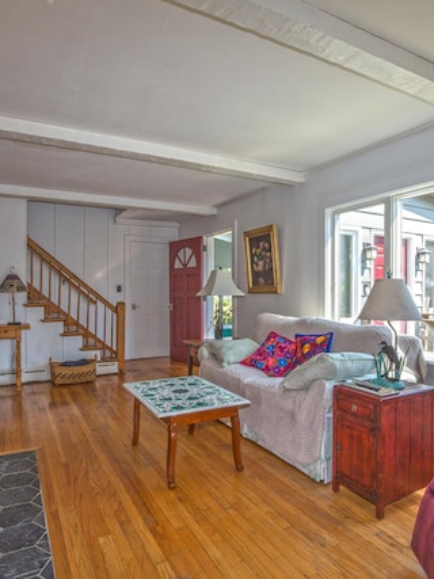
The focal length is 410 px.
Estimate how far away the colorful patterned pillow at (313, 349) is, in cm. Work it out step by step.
Edges: (294, 340), (333, 340)
Physical size ≈ 31.4 cm
Size in the image = 333 - 294 = 39 px
Depth = focal length × physical size / size in the image = 410 × 31.4 / 39 = 330.1 cm
